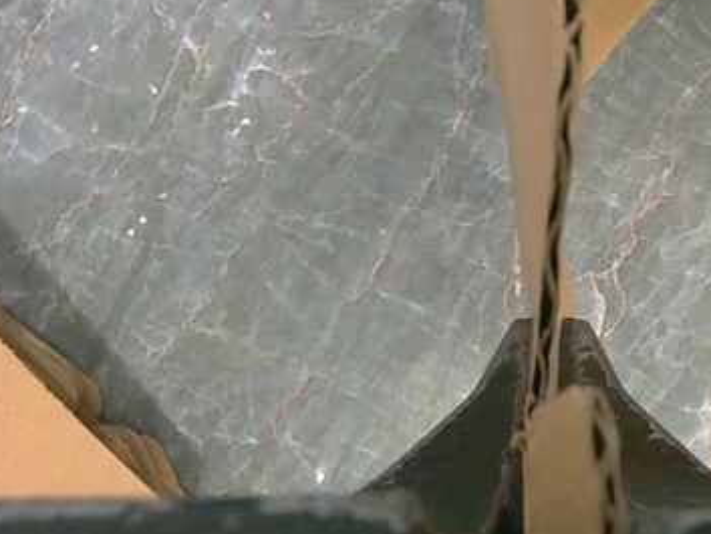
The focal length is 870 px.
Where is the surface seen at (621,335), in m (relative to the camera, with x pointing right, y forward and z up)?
(0.108, 0.344, -0.028)

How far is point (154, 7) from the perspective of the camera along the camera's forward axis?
398 mm

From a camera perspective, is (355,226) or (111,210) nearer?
(355,226)

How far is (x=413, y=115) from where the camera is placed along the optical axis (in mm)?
367

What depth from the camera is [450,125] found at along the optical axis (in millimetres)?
363

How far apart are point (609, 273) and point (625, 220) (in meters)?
0.023

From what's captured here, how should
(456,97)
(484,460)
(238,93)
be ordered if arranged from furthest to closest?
(238,93)
(456,97)
(484,460)

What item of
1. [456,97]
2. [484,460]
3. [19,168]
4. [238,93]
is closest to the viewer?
[484,460]

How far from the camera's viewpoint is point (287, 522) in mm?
35

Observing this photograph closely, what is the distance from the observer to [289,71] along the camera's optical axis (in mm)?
382

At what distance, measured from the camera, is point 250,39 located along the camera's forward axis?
1.268 ft

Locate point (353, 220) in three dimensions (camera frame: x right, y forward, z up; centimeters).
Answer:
(0.1, 37.5, 2.0)

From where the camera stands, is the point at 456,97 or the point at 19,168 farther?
the point at 19,168

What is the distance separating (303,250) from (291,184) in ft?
0.094

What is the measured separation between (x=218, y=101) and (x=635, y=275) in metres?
0.191

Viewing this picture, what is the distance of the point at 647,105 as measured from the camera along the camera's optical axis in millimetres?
340

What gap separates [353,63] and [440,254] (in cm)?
8.9

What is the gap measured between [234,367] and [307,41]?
5.55 inches

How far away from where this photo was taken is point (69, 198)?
410 millimetres

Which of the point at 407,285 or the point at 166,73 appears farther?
the point at 166,73

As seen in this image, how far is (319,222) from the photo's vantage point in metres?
0.379

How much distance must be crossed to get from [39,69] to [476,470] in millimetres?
374

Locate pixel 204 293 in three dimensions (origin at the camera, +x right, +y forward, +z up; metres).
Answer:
(-0.061, 0.393, -0.011)
